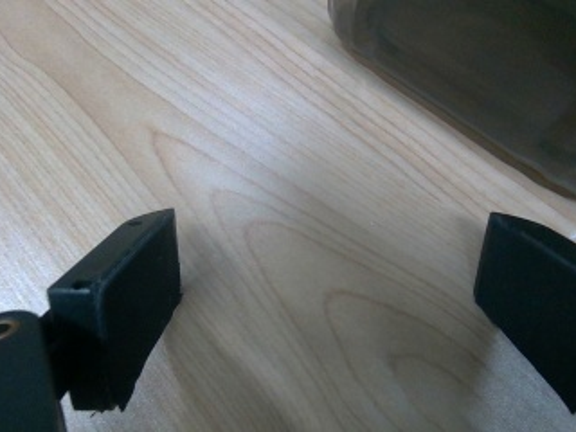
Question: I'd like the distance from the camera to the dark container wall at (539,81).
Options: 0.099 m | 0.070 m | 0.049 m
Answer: 0.099 m

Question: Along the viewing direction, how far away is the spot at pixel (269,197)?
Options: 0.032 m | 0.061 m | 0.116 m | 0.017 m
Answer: 0.116 m

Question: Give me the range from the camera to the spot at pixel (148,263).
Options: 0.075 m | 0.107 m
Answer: 0.075 m

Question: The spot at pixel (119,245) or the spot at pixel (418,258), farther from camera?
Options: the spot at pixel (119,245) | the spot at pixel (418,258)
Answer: the spot at pixel (418,258)

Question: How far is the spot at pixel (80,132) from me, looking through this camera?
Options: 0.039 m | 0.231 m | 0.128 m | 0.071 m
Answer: 0.128 m

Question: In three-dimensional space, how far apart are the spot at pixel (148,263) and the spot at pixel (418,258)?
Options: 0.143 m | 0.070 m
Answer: 0.070 m

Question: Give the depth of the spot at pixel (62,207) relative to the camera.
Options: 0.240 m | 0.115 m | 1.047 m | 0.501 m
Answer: 0.115 m

